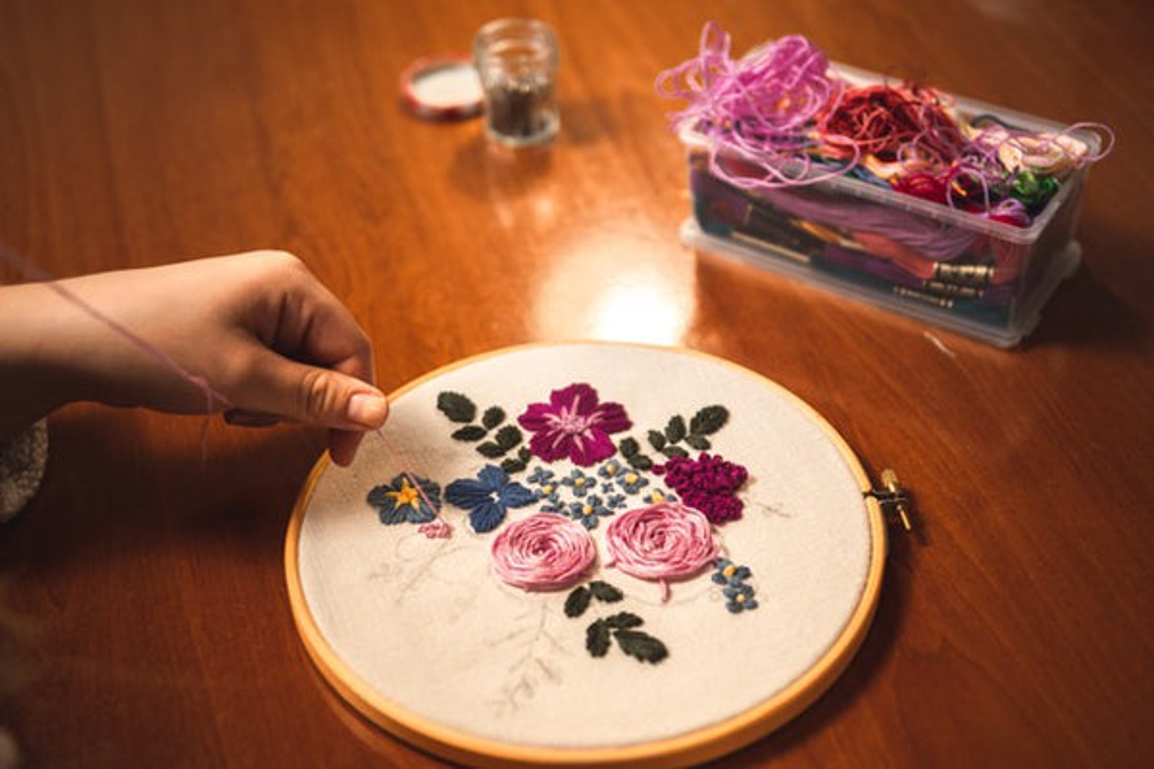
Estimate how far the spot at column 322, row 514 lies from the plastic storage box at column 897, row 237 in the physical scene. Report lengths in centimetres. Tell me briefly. Around 26.8 centimetres, point to point.
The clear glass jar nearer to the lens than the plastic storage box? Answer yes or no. No
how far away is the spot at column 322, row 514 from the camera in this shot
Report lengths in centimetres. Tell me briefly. About 69.0 centimetres from the camera.
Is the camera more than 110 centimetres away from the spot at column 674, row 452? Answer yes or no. No
